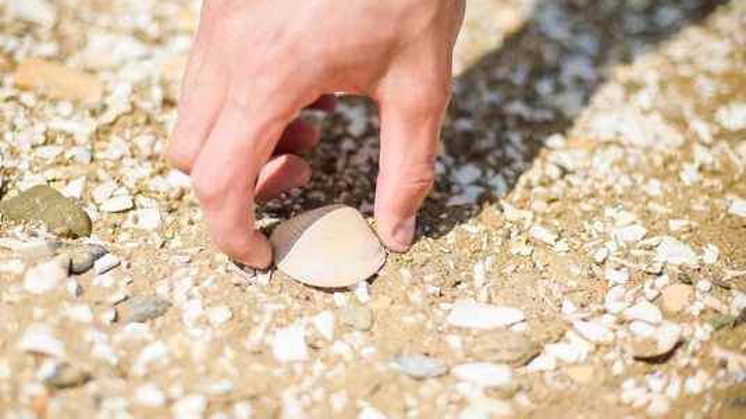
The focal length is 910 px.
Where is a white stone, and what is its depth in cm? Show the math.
Position in the image: (482, 315)
Edge pixels: (450, 313), (524, 318)
Apparent size = sqrt((524 - 450)**2 + (318 - 313)**2) = 74 px
True size ~ 3.0 cm
Distance = focal length * true size / apparent size = 910 * 3.0 / 74 = 36.9 cm
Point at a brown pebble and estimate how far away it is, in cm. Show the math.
Position in the image: (57, 80)
Edge pixels: (16, 70), (100, 91)
Apparent size = sqrt((100 - 16)**2 + (91 - 70)**2) = 87 px
True size ~ 4.4 cm
Distance = focal length * true size / apparent size = 910 * 4.4 / 87 = 46.0 cm
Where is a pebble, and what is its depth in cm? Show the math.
Position in the image: (48, 210)
Edge pixels: (6, 201), (89, 220)
Apparent size = sqrt((89 - 6)**2 + (220 - 201)**2) = 85 px
True size ~ 3.7 cm
Distance = focal length * true size / apparent size = 910 * 3.7 / 85 = 39.6 cm
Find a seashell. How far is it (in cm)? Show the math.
Position in the image: (327, 248)
Edge pixels: (270, 244), (386, 252)
Apparent size = sqrt((386 - 270)**2 + (252 - 244)**2) = 116 px
True size ~ 4.7 cm
Distance = focal length * true size / apparent size = 910 * 4.7 / 116 = 36.9 cm
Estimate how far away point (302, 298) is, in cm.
37.2
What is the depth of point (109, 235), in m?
0.390
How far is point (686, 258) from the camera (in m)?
0.396
